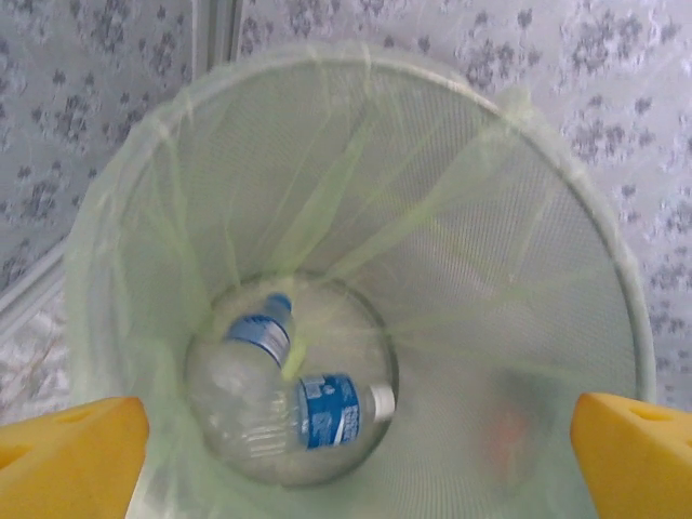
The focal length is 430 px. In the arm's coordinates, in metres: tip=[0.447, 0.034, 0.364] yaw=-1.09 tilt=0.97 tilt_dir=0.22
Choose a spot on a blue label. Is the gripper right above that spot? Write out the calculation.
Blue label: at (328, 397)
Spot straight below the gripper: (226, 462)
Gap right in the picture: about 0.072 m
Gap up in the picture: about 0.049 m
Picture right, in the arm's axes = (cos(yaw), sin(yaw)) = (cos(-1.09), sin(-1.09)) = (0.462, -0.887)
Picture up, in the arm's axes = (-sin(yaw), cos(yaw)) = (0.887, 0.462)
Move = gap right * picture right + gap up * picture up = 0.072 * (0.462, -0.887) + 0.049 * (0.887, 0.462) = (0.077, -0.041) m
Goal = tip + move = (0.447, 0.034) + (0.077, -0.041) = (0.524, -0.007) m
Length of the move = sqrt(0.077^2 + (-0.041)^2) = 0.087 m
Lined up (within 0.02 m)? 0.087 >= 0.02, so no
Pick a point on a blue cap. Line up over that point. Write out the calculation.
Blue cap: at (277, 297)
Spot straight below the gripper: (226, 462)
Gap right in the picture: about 0.030 m
Gap up in the picture: about 0.156 m
Picture right, in the arm's axes = (cos(yaw), sin(yaw)) = (cos(-1.09), sin(-1.09)) = (0.462, -0.887)
Picture up, in the arm's axes = (-sin(yaw), cos(yaw)) = (0.887, 0.462)
Move = gap right * picture right + gap up * picture up = 0.030 * (0.462, -0.887) + 0.156 * (0.887, 0.462) = (0.152, 0.045) m
Goal = tip + move = (0.447, 0.034) + (0.152, 0.045) = (0.599, 0.079) m
Length of the move = sqrt(0.152^2 + 0.045^2) = 0.159 m
Lined up to begin with (within 0.02 m)? 0.159 >= 0.02, so no
